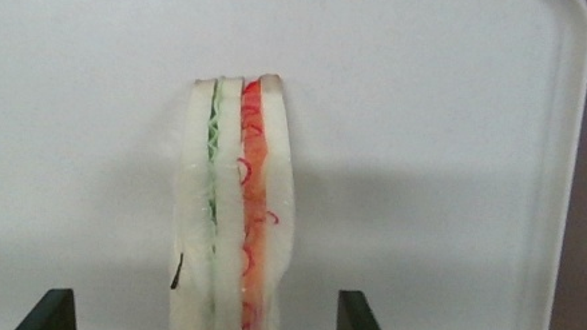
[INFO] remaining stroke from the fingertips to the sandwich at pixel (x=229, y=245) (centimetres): 4.3
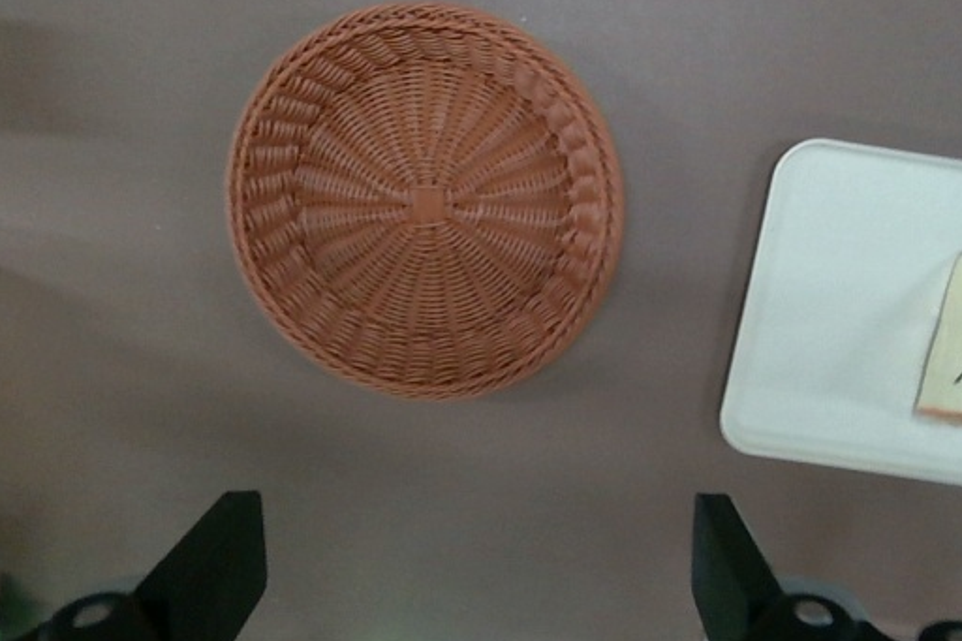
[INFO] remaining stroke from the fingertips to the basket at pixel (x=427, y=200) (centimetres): 42.4
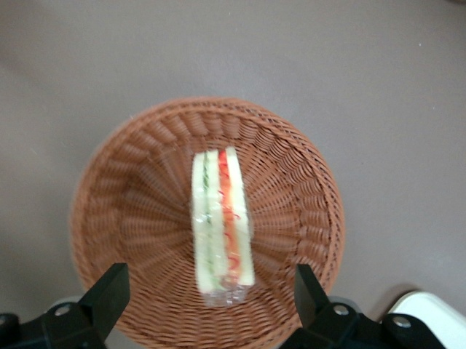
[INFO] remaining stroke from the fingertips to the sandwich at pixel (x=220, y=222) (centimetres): 9.1
